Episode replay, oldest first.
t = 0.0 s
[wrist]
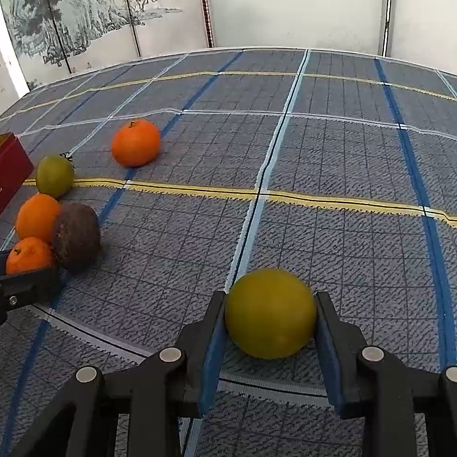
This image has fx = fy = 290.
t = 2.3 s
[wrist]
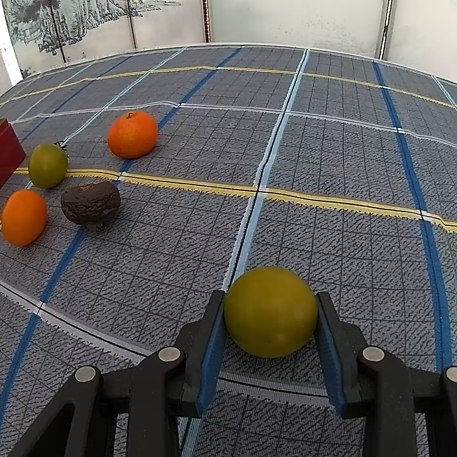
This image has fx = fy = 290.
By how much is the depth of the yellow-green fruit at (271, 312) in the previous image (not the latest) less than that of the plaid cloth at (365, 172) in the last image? 9.3 cm
